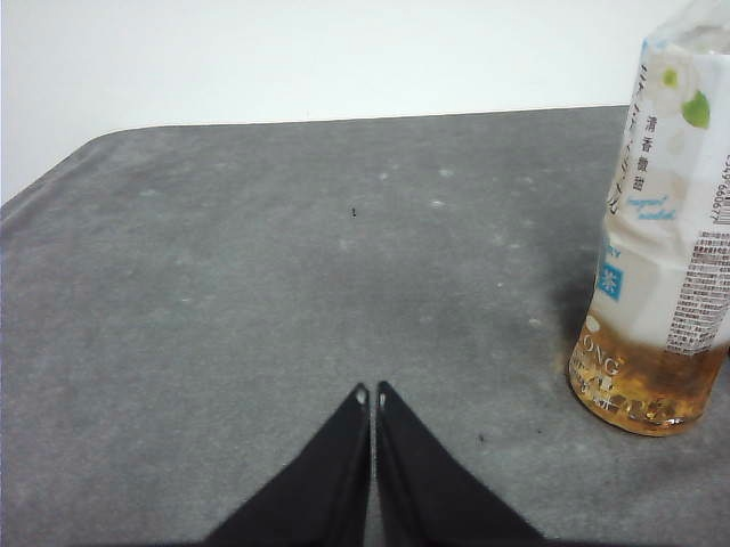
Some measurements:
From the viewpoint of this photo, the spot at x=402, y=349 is 12 inches away.
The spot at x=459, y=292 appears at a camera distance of 14 inches.
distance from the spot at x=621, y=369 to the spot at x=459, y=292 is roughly 5 inches
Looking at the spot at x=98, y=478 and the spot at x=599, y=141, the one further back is the spot at x=599, y=141.
